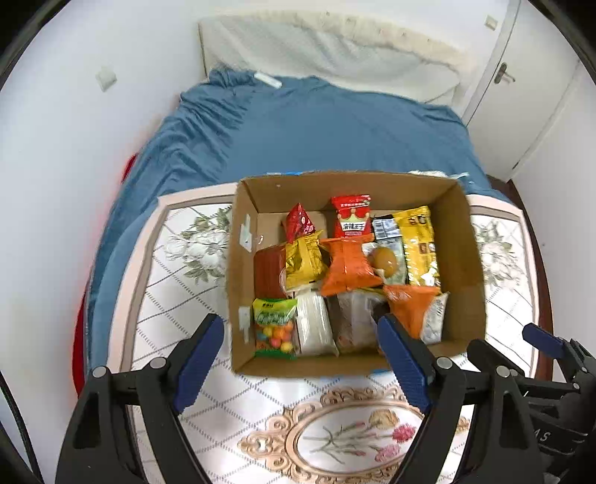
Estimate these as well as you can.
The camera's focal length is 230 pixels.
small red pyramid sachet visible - yep
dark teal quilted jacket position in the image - no dark teal quilted jacket in view
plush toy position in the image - not in the image
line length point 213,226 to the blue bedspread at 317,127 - 64.8 cm
